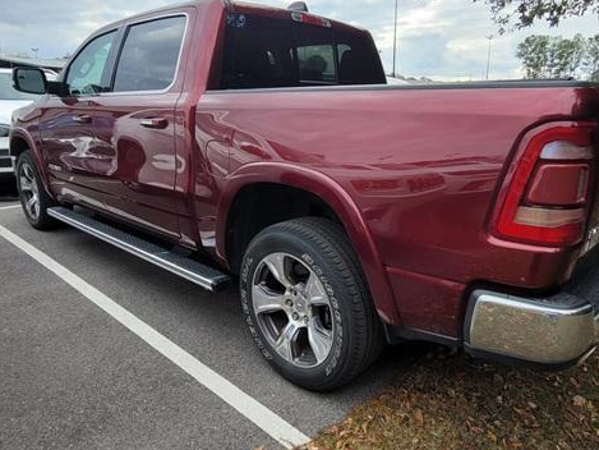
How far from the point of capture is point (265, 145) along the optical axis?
7.87 ft

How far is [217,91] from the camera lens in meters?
2.76

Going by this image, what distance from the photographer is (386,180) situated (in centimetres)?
190

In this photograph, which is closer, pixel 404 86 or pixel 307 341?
pixel 404 86

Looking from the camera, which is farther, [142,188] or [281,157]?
[142,188]

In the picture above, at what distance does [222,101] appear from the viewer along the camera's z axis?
2.62 meters

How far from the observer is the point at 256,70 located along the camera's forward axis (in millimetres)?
3099

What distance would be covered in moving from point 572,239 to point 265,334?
1662 millimetres

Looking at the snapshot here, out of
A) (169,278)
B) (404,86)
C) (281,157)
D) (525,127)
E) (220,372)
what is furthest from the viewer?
(169,278)

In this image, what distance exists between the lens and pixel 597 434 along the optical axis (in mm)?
2172

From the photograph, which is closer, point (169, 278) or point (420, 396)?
point (420, 396)

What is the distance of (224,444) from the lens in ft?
7.35

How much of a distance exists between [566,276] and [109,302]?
3.10 meters

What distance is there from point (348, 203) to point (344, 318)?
539 millimetres

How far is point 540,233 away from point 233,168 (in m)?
1.57

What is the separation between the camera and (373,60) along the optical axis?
4.05 m

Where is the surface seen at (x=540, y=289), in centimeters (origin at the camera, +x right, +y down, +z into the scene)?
(84, 22, 164)

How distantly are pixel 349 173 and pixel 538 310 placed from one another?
2.93 feet

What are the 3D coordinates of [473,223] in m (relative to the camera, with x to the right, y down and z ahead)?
(0.61, -0.01, 1.68)

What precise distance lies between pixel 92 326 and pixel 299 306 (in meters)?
1.61

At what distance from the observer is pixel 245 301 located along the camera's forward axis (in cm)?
273

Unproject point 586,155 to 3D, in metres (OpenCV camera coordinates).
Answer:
(0.94, -0.23, 1.51)

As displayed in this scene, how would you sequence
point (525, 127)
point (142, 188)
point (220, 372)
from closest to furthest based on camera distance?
point (525, 127) → point (220, 372) → point (142, 188)
